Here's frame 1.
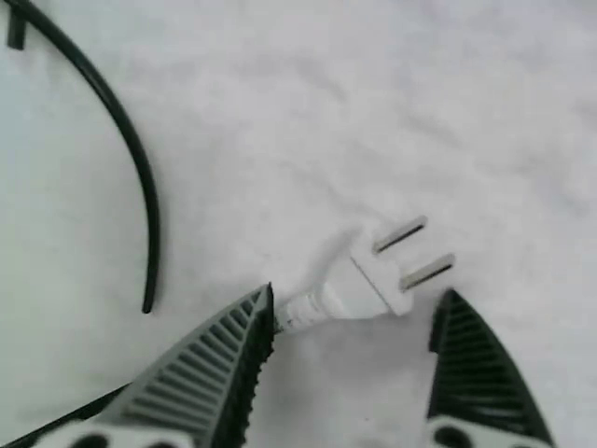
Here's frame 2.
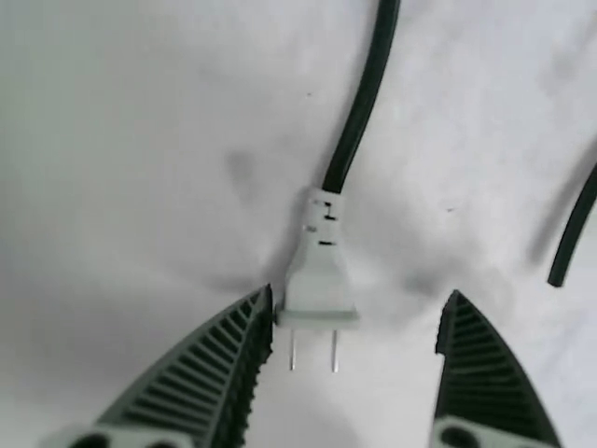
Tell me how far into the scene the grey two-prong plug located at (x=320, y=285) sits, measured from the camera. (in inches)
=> 4.8
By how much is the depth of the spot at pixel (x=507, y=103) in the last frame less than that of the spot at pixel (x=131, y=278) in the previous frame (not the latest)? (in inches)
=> 1.6
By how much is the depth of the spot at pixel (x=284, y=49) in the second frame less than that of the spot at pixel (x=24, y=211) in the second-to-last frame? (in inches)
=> 1.8
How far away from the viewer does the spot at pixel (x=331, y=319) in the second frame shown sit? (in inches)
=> 4.9
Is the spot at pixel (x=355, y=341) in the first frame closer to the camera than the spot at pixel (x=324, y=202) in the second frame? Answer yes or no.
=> no
